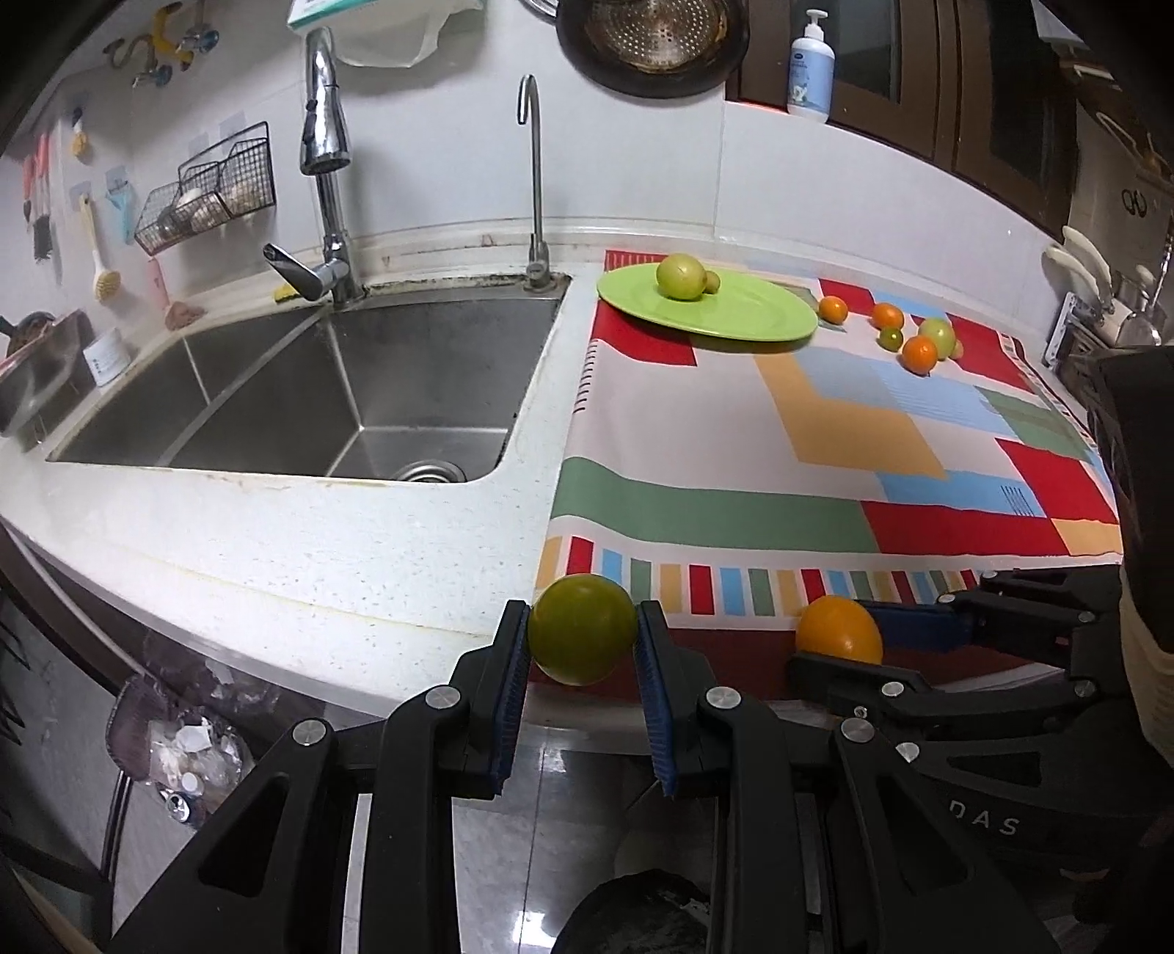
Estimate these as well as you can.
**Question:** Which one's nearer, the patchwork cloth or the green plate?
**Answer:** the patchwork cloth

**Question:** How wide does the hand have to open to take the green fruit at x=582, y=630, in cm? Roughly is fine.
**Answer:** 3 cm

**Question:** How far back from the lens is the steel double sink, in cm? Roughly is fine.
**Answer:** 57 cm

**Question:** Which is nearer in depth, the yellow-green fruit at x=679, y=276 or the green fruit at x=582, y=630?
**Answer:** the green fruit

**Question:** How far does the steel double sink at x=412, y=382 sit from the yellow-green fruit at x=679, y=276, in cm? Roughly is fine.
**Answer:** 38 cm

